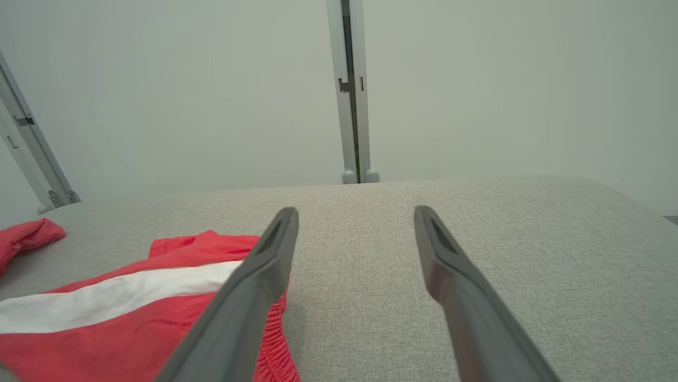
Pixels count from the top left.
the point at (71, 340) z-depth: 230 mm
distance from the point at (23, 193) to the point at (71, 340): 938 mm
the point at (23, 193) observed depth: 834 mm
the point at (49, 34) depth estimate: 786 mm
